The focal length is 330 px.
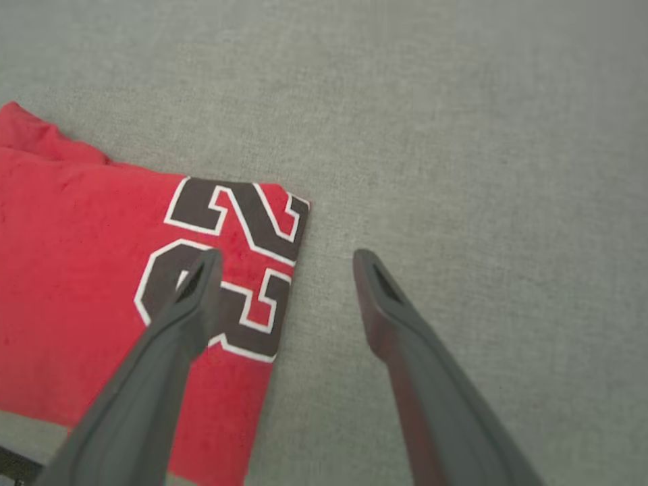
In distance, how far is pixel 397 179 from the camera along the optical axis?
20.5cm

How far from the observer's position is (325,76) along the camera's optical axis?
0.229 meters

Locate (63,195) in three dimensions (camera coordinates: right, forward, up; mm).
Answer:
(-135, 154, 25)

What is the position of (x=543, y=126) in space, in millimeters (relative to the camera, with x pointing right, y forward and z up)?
(140, 226, 75)

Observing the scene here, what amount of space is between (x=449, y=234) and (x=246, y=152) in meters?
0.131

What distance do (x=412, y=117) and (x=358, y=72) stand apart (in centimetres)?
5.1

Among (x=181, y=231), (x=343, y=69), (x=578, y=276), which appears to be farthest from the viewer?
(x=343, y=69)

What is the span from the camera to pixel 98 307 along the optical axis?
14.7 centimetres

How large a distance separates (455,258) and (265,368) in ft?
0.391

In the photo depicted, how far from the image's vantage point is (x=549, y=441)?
17.6cm

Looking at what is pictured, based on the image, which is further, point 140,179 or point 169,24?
point 169,24

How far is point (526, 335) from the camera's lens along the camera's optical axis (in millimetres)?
187

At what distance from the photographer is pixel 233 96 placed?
22.0cm

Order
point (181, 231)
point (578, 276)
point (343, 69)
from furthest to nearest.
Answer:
point (343, 69) > point (578, 276) > point (181, 231)

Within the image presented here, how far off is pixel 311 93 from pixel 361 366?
17.5 cm

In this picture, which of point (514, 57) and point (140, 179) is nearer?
point (140, 179)

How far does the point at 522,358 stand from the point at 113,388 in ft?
0.634

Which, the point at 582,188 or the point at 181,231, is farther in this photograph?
the point at 582,188

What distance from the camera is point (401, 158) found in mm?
210

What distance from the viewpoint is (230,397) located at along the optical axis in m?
0.150

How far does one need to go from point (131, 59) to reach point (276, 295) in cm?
21.4

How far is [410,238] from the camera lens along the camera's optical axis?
0.195 metres

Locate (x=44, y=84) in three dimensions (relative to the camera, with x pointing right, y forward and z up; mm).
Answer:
(-211, 219, 121)
